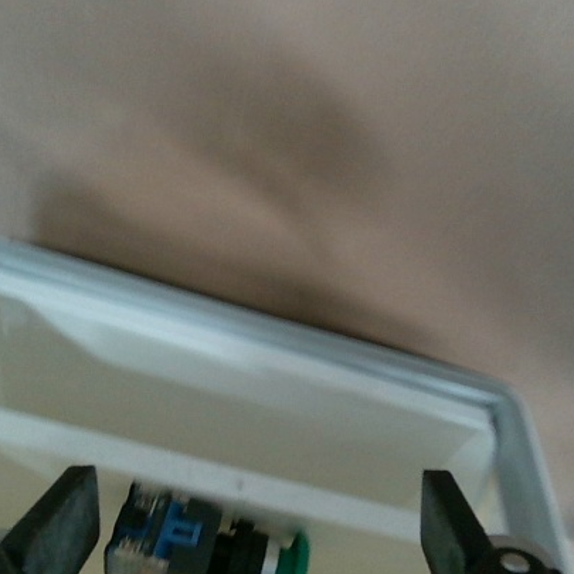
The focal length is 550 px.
Relative to the gripper, how far over to the left or right is the green-capped button at (211, 563), in millimetres? A rough figure will do.
Answer: Something like 22 millimeters left.
What forward distance along the approach axis separates the fingertips from the open drawer at (261, 328), in millimetres? A rough figure will do.
Answer: I'd say 108 millimeters.
From the tips of the fingers, how far forward along the approach axis is the green-capped button at (211, 563), in millimetres? A rough figure will do.
Answer: Close to 50 millimeters.
